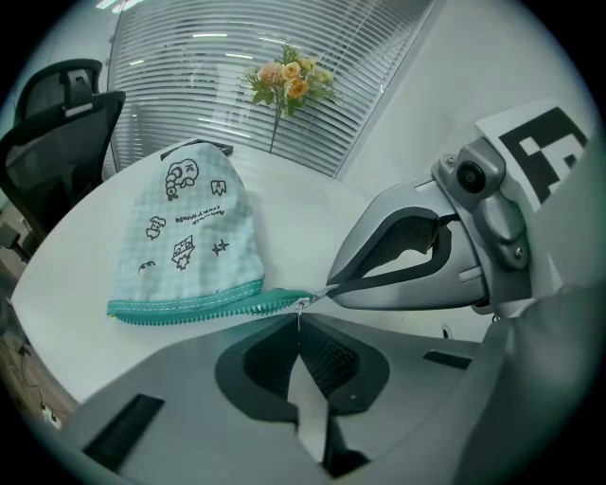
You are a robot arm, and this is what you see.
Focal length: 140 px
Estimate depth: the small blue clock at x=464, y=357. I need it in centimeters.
Not in frame
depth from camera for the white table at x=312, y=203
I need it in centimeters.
30.7
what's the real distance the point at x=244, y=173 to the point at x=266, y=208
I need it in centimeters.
12.8
